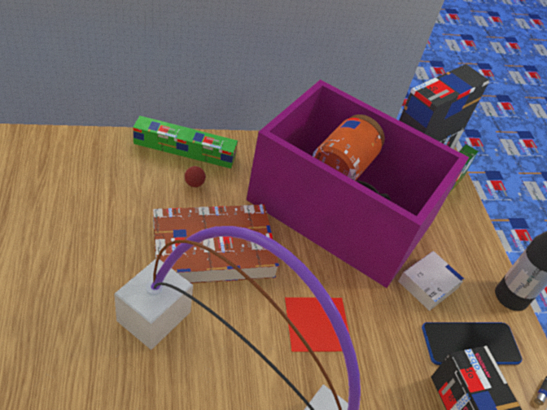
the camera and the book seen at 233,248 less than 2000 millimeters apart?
Yes
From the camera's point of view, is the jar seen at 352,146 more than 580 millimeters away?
Yes
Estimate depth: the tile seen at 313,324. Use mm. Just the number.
939
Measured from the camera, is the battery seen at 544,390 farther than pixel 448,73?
No
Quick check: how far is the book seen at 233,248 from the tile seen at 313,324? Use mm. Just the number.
180
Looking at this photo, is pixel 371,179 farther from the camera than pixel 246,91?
No
